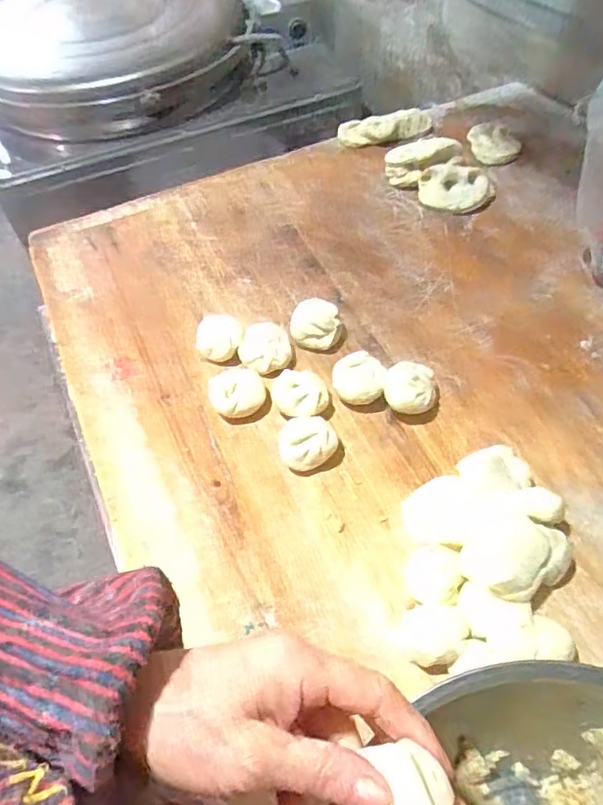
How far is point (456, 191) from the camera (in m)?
0.69
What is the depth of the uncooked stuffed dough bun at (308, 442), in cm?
50.3
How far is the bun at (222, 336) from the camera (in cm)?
57.9
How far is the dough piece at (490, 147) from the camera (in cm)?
76.4
